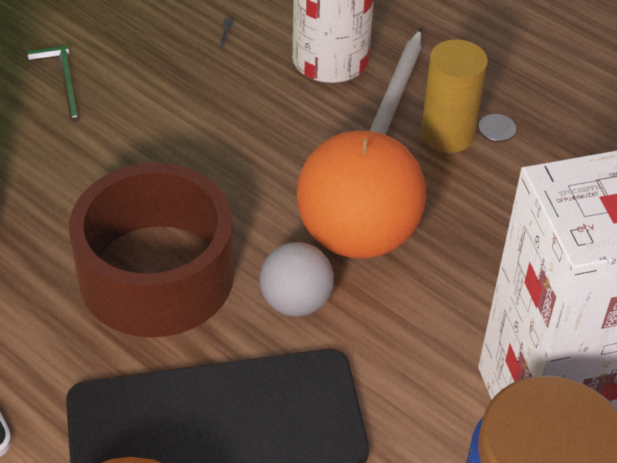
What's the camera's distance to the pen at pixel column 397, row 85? 85.4 cm
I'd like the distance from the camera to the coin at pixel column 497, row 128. 84.2 cm
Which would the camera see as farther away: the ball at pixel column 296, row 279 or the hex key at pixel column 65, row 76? the hex key
